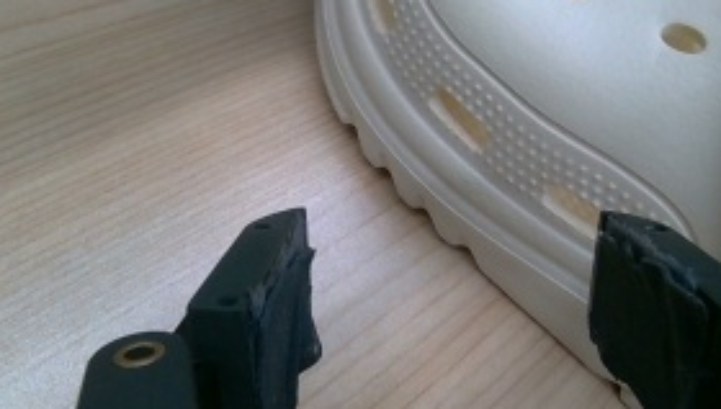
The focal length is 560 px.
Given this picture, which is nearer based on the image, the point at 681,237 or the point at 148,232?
the point at 681,237

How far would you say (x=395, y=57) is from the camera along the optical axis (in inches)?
5.68

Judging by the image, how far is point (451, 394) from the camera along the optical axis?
14.3 cm

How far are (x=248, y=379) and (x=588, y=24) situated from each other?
100mm

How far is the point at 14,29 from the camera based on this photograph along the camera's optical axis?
0.528 ft

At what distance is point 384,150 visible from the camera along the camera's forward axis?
15.5 cm

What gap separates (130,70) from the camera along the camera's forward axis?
163 mm

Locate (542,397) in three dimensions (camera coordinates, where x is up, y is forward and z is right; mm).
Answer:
(-53, 147, 50)

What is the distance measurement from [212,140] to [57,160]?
38 mm

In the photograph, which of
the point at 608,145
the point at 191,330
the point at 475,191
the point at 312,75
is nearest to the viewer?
the point at 191,330

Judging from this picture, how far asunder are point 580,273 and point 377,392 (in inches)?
2.32

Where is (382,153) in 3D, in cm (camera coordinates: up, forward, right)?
(1.4, 15.6, 0.6)

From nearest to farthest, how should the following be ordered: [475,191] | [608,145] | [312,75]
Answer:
[608,145] → [475,191] → [312,75]

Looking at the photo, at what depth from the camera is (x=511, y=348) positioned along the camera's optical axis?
151mm

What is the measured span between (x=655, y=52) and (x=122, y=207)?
5.09 inches

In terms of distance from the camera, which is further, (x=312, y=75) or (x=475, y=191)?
(x=312, y=75)

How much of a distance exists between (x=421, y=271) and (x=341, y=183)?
0.111 feet

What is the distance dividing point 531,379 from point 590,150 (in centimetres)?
6.7

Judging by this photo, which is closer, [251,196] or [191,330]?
[191,330]

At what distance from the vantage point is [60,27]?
0.540ft

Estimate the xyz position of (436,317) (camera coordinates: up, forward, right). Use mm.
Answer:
(-31, 151, 21)

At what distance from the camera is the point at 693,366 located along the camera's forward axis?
0.224ft

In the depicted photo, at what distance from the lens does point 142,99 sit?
0.160 m
